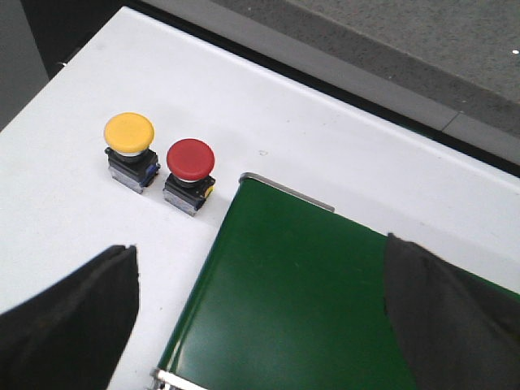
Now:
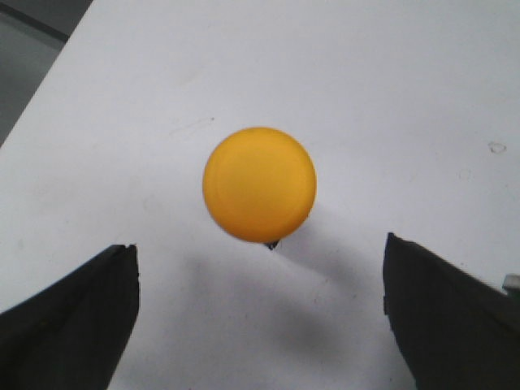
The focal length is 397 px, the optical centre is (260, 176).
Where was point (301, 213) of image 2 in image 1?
[145, 143]
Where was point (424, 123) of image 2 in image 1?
[227, 141]
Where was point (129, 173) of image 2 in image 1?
[62, 158]
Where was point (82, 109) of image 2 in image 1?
[38, 126]
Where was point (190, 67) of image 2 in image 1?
[103, 109]
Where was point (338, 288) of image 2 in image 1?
[177, 214]
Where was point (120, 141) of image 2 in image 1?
[59, 142]
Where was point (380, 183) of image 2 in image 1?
hidden
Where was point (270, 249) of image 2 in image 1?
[141, 195]
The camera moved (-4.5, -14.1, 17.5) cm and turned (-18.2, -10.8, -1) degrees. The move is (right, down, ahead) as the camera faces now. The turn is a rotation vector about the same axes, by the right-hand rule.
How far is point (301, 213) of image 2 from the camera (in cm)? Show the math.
Match in image 1: (145, 143)
Lens distortion: small
Corrected for the turn = (145, 143) rotated by (18.2, 10.8, 1) degrees = (219, 10)
Disparity in y = 10 − 213 = -203 px
Pixels from centre = 10 − 176 = -166 px
Depth = (focal length × move down − pixels from centre × move ahead) ÷ disparity = (397 × (-14.1) − (-166) × 17.5) ÷ (-203) = (-5597.7 − (-2905)) ÷ (-203) = -2692.7 ÷ (-203) = 13.3 cm
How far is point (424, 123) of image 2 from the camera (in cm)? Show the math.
Match in image 1: (227, 141)
Lens distortion: small
Corrected for the turn = (227, 141) rotated by (18.2, 10.8, 1) degrees = (305, 5)
Disparity in x = 305 − 424 = -119 px
Pixels from centre = 305 − 260 = 45 px
Depth = (focal length × move right − pixels from centre × move ahead) ÷ disparity = (397 × (-4.5) − 45 × 17.5) ÷ (-119) = (-1786.5 − 787.5) ÷ (-119) = -2574 ÷ (-119) = 21.6 cm
